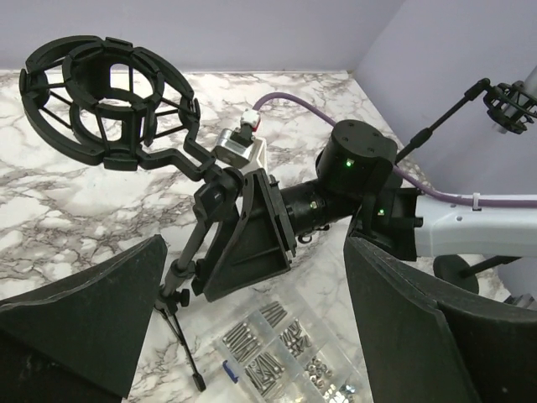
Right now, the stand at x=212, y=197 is 2.0 inches from the gripper tips.
